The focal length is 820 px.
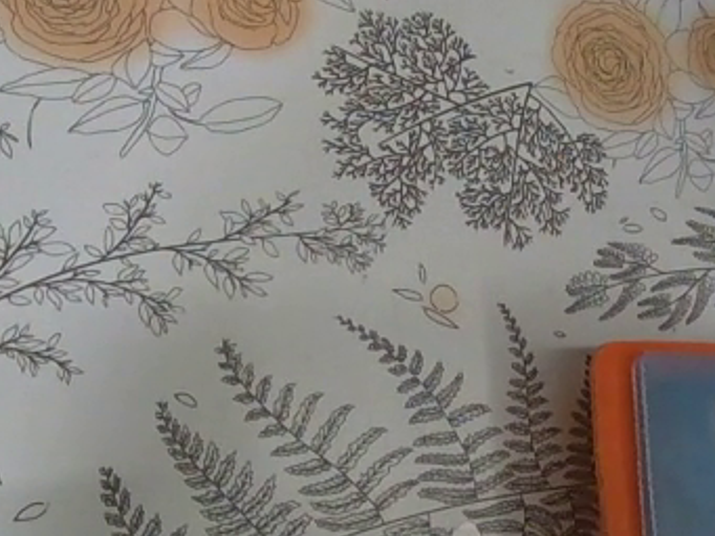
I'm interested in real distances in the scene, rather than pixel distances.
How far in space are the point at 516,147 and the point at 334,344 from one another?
0.075 metres

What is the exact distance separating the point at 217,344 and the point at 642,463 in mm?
99

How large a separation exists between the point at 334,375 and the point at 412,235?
41 millimetres

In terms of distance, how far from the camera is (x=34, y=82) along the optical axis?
0.624 ft

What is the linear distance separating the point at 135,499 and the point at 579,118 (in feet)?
0.506

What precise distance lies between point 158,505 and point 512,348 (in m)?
0.095

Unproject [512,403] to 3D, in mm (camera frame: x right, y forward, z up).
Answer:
(40, 207, -35)

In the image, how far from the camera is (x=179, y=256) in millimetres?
191

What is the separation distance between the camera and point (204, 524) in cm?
18.1

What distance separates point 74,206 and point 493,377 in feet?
0.359

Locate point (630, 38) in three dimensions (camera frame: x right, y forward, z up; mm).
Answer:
(81, 241, 68)

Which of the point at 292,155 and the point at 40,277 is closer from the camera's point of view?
the point at 40,277

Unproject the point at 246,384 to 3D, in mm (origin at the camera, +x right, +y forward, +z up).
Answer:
(-26, 190, -27)

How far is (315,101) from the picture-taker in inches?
8.22

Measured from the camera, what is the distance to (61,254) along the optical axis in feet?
0.605

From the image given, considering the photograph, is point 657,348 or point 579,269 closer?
point 657,348

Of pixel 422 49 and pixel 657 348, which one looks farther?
pixel 422 49

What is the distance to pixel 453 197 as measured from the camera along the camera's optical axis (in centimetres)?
21.4

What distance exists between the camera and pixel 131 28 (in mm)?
199

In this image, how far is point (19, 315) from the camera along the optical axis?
7.07 inches

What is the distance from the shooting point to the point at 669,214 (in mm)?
233
